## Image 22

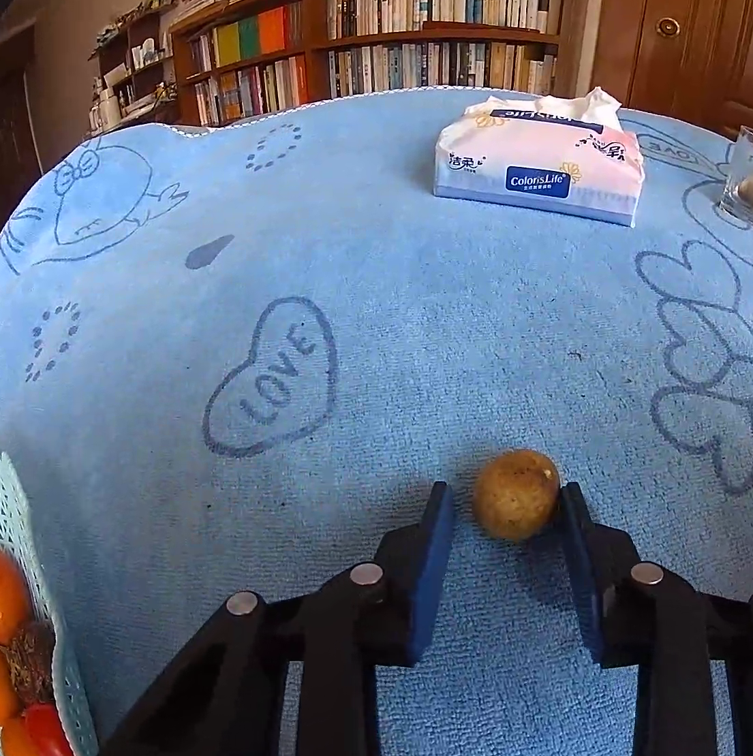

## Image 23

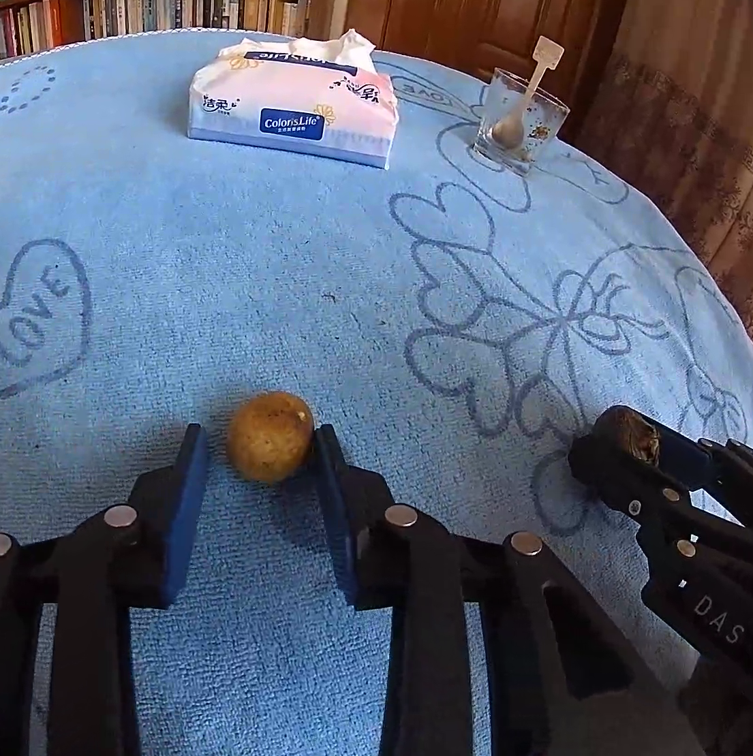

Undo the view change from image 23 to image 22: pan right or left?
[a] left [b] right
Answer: [b]
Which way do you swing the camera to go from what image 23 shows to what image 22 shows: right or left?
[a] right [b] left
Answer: [b]
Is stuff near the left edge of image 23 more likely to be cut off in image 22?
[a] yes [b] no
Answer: [b]
